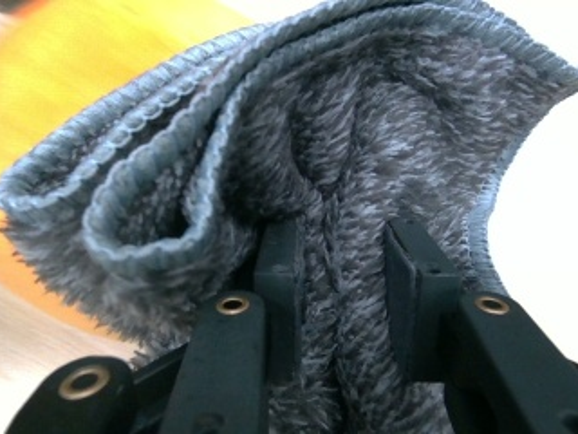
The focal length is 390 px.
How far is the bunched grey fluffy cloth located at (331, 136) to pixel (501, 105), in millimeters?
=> Close to 45 mm.
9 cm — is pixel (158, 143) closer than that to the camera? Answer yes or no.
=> Yes.
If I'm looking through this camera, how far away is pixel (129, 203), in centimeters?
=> The camera is 6.6 cm from pixel (129, 203).
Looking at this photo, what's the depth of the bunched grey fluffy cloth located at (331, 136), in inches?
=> Close to 3.6 in.
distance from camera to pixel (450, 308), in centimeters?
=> The depth is 7.2 cm.
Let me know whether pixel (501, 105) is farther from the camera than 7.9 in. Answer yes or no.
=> No.
